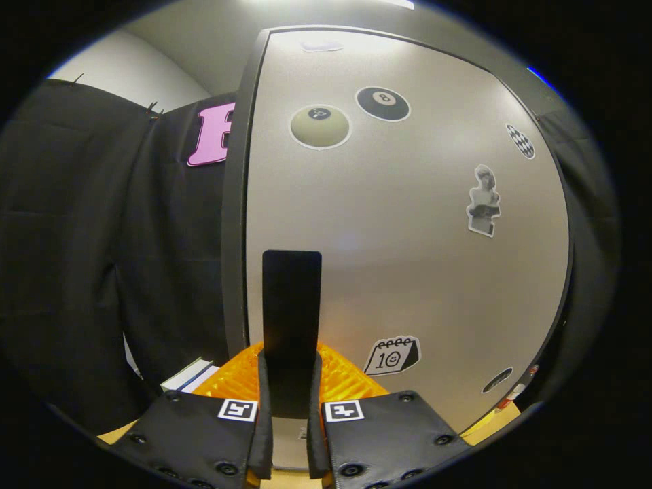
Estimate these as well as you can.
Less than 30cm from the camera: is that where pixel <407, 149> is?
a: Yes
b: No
a
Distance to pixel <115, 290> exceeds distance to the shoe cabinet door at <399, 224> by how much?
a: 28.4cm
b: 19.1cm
a
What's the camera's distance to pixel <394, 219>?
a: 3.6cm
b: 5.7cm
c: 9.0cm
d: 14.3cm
d
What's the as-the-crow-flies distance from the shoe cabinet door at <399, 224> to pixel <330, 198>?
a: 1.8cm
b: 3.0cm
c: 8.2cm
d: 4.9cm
d
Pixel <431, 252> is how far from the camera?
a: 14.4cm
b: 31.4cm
a
